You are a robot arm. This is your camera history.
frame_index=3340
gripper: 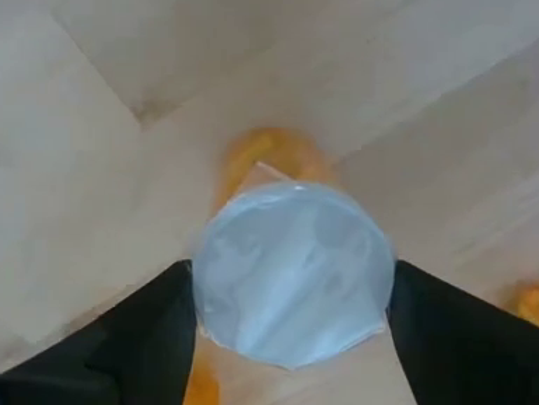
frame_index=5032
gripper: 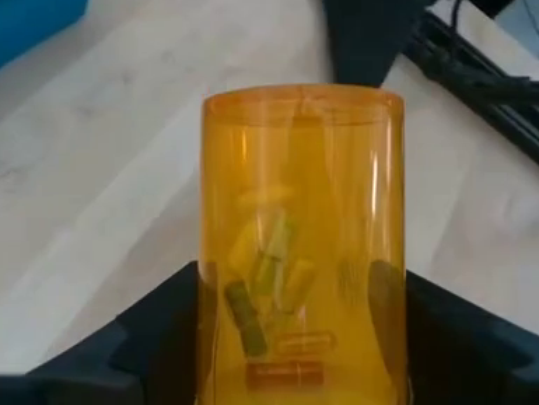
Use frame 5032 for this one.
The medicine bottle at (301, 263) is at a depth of 0.078 meters.
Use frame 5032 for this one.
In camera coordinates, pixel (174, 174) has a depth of 0.382 meters.
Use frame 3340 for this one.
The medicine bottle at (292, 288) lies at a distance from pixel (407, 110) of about 0.089 meters.
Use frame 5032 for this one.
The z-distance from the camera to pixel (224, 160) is 0.083 meters.
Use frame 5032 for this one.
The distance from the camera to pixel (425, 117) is 0.524 meters.
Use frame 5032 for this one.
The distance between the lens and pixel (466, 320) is 0.075 meters.
